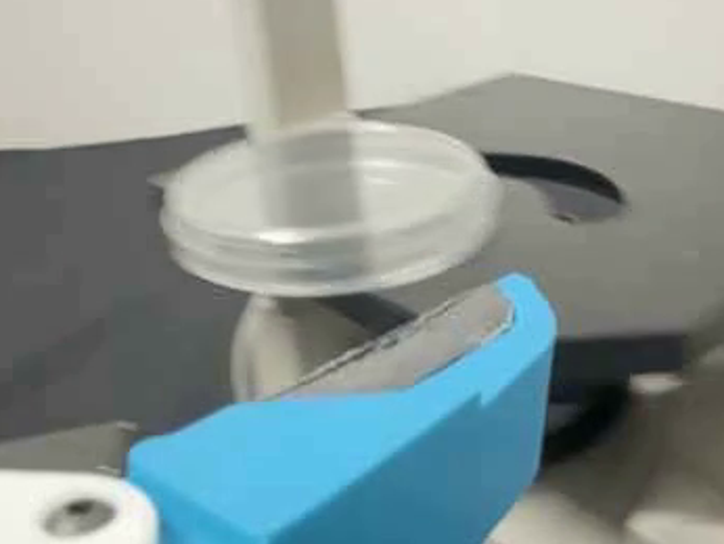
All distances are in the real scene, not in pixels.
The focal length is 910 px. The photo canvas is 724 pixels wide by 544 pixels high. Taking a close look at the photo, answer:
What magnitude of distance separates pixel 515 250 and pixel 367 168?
0.06 meters

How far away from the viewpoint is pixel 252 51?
36.5cm

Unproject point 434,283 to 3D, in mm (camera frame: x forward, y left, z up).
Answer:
(222, -18, -3)

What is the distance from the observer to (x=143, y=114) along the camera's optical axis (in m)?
0.92

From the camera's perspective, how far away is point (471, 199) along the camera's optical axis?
0.24 m

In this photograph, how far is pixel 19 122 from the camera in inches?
36.27

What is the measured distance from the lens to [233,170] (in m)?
0.28

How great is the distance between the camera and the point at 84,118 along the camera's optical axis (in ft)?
3.02

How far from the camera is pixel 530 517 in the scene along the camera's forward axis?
0.859ft

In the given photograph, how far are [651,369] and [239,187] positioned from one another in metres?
0.13

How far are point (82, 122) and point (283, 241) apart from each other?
0.75m

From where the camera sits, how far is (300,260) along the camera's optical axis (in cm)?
22.9

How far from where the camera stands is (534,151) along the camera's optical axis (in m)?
0.29

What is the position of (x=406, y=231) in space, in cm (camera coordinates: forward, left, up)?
(23.0, -1.1, 1.0)

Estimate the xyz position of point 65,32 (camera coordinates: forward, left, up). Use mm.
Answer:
(879, 283, 231)
